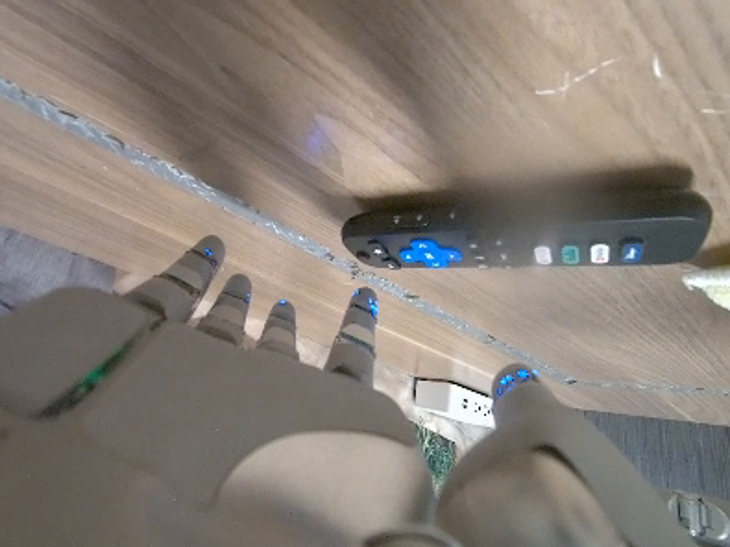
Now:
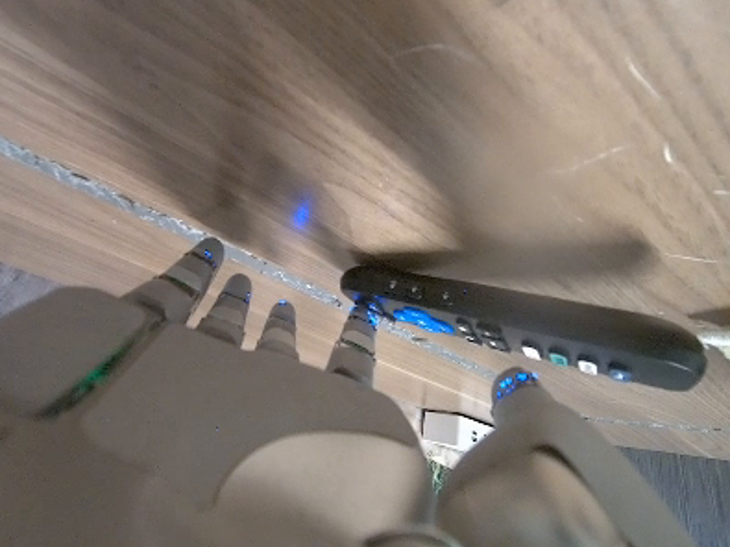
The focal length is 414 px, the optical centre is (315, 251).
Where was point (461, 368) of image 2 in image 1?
[453, 330]
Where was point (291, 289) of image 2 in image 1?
[284, 242]
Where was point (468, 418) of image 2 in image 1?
[460, 386]
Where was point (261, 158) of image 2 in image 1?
[251, 85]
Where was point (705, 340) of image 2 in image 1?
[690, 282]
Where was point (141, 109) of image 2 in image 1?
[128, 30]
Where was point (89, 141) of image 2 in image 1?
[76, 71]
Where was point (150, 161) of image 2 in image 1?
[139, 93]
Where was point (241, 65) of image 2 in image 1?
out of view
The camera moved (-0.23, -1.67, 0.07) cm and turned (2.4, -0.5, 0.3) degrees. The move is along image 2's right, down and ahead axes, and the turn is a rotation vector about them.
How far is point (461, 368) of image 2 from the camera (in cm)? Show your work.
Match in image 1: (453, 330)
Lens distortion: small, but non-square pixels can throw off triangulation
Depth by eye ~ 37.1 cm
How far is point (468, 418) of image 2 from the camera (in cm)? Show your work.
Match in image 1: (460, 386)
Lens distortion: small, but non-square pixels can throw off triangulation
Depth by eye ~ 65.2 cm
